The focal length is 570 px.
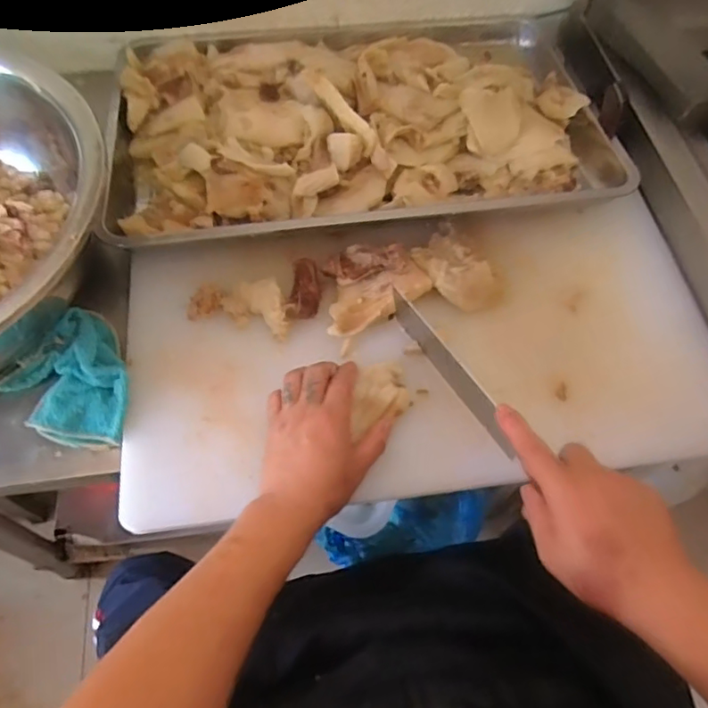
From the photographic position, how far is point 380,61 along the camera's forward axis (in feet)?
2.318

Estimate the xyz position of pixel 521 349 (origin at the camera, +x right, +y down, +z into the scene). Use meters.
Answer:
(0.169, -0.004, 0.573)

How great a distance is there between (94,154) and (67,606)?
0.950 m

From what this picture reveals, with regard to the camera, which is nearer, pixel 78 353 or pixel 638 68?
pixel 78 353

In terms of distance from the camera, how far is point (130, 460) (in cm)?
51.7

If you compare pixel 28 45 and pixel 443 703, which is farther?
pixel 28 45

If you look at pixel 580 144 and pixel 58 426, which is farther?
pixel 580 144

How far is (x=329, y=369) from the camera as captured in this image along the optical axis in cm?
52.6

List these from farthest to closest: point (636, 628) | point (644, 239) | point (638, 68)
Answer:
point (638, 68), point (644, 239), point (636, 628)

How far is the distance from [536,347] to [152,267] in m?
0.419

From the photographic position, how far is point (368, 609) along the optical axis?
53.8 cm

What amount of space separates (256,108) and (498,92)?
0.291 metres

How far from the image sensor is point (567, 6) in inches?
32.67

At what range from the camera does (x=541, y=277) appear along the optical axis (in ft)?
2.055

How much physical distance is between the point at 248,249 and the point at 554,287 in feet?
1.120

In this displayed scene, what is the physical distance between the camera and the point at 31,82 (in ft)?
1.839

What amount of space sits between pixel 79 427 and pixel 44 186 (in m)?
0.318

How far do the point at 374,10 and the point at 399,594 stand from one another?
76.5 centimetres

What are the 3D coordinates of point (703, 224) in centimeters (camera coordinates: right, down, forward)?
(37.3, -13.9, 60.5)

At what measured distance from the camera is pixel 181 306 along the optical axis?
60.1 cm

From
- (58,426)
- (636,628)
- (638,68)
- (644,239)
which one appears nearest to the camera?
(636,628)

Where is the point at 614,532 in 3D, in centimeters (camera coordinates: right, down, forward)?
(17.1, 11.7, 37.0)

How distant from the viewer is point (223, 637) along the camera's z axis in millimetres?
357
